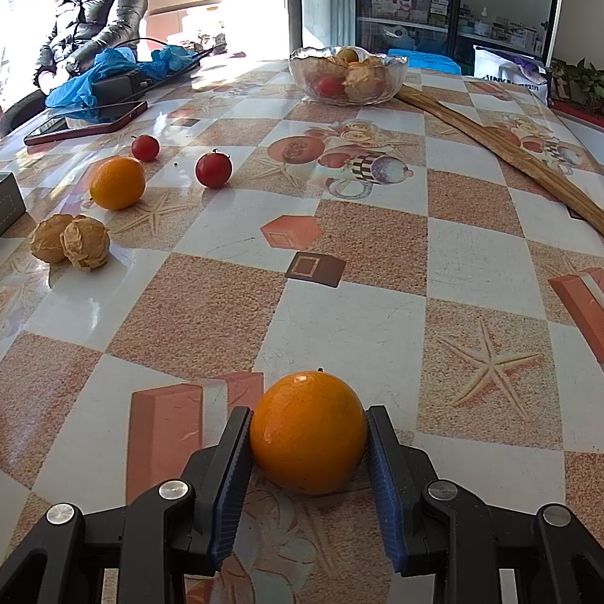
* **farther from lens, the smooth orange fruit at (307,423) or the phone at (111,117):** phone
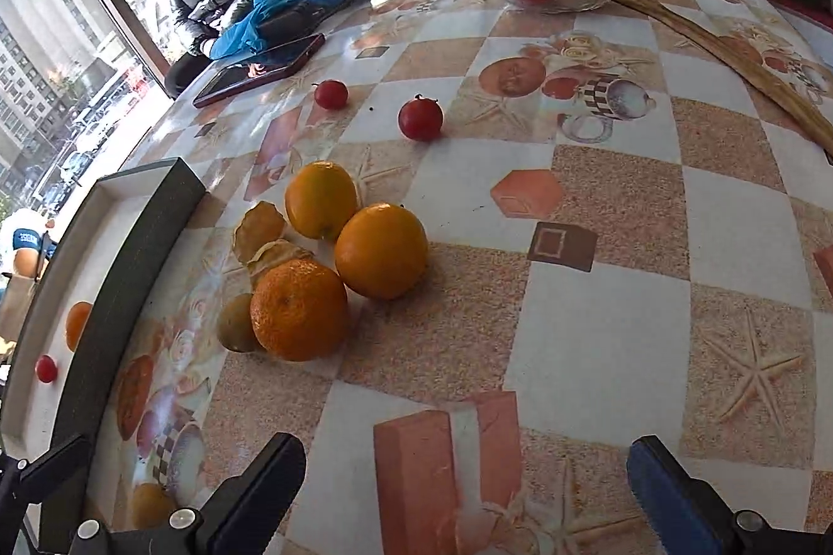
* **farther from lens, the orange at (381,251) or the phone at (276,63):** phone
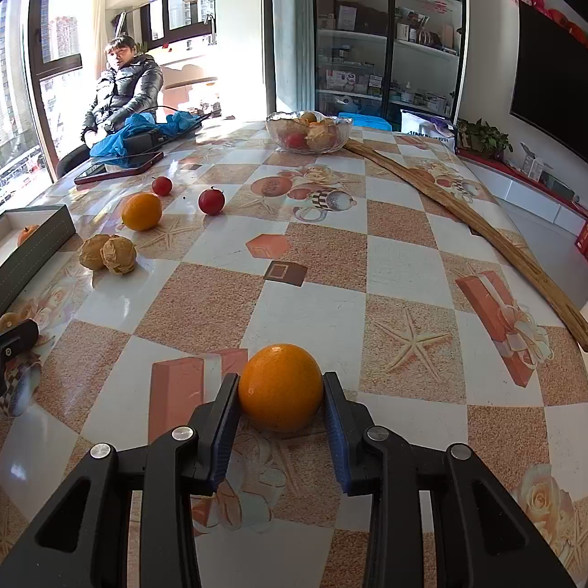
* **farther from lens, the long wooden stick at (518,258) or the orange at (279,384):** long wooden stick
